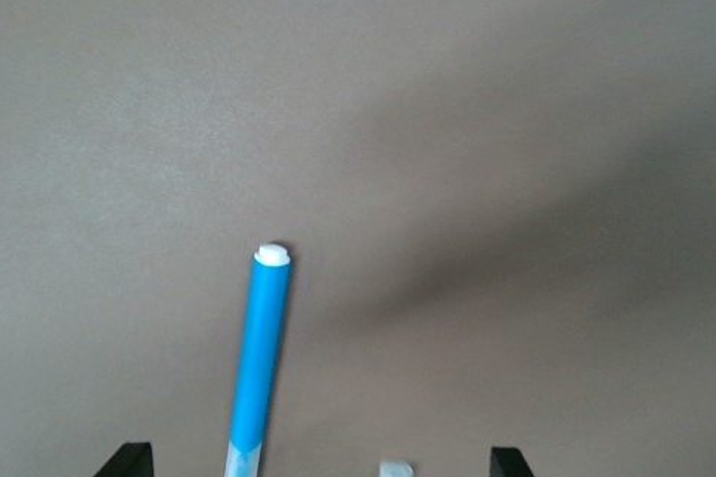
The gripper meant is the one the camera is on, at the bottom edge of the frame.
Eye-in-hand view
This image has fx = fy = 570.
| the blue marker side relative to gripper (left/right) | left |
| the blue marker ahead of fingertips along the gripper's pointing direction | 3.7 inches |
